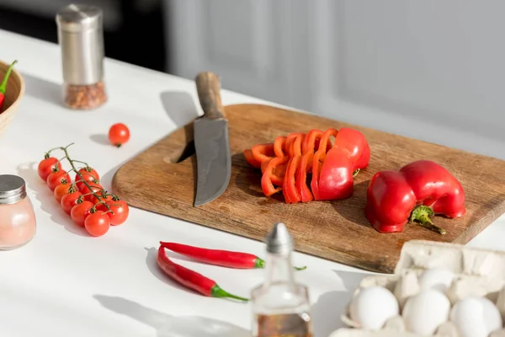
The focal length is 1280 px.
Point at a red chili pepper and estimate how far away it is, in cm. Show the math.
Pixel: (219, 256)
Edge pixels: (160, 243), (305, 268)
Span in pixels = sqrt((305 - 160)^2 + (268 - 243)^2) = 147 px
True span: about 14.9 cm
Depth = focal length * true span / span in pixels = 1280 * 14.9 / 147 = 129.7 cm
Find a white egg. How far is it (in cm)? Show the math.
Pixel: (374, 307)
Edge pixels: (350, 315), (396, 299)
Span in pixels = sqrt((396 - 350)^2 + (315 - 299)^2) = 49 px
True span: about 4.3 cm
Depth = focal length * true span / span in pixels = 1280 * 4.3 / 49 = 112.3 cm
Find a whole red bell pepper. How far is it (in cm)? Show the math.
Pixel: (413, 196)
Edge pixels: (365, 205), (462, 189)
Span in pixels = sqrt((462 - 365)^2 + (205 - 189)^2) = 98 px
True span: about 10.3 cm
Depth = focal length * true span / span in pixels = 1280 * 10.3 / 98 = 134.5 cm
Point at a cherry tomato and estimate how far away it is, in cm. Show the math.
Pixel: (117, 211)
Edge pixels: (105, 202), (125, 218)
Span in pixels = sqrt((125 - 105)^2 + (218 - 202)^2) = 26 px
True span: about 2.7 cm
Depth = focal length * true span / span in pixels = 1280 * 2.7 / 26 = 132.9 cm
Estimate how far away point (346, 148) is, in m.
1.422
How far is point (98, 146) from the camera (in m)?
1.540
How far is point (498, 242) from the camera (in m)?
1.341
